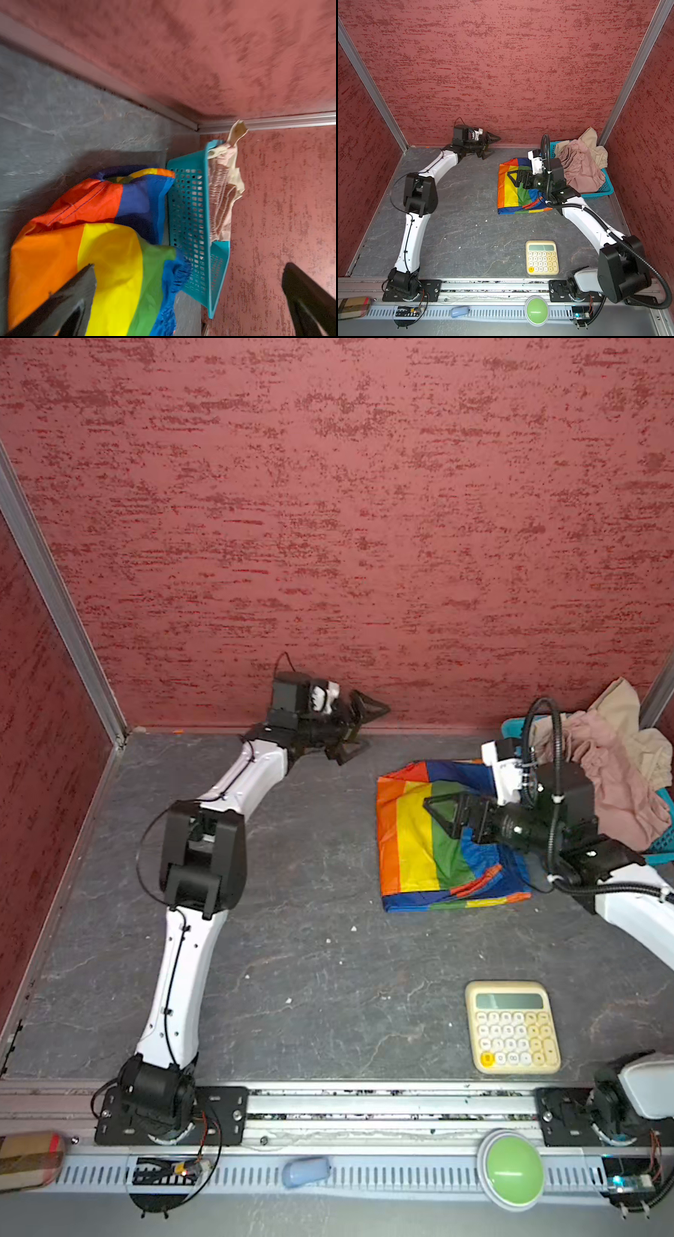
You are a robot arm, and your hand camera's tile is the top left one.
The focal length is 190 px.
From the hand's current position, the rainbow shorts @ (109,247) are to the left.
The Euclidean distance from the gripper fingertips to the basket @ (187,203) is 0.307 meters.
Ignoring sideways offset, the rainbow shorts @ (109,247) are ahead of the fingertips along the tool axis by 0.098 meters.
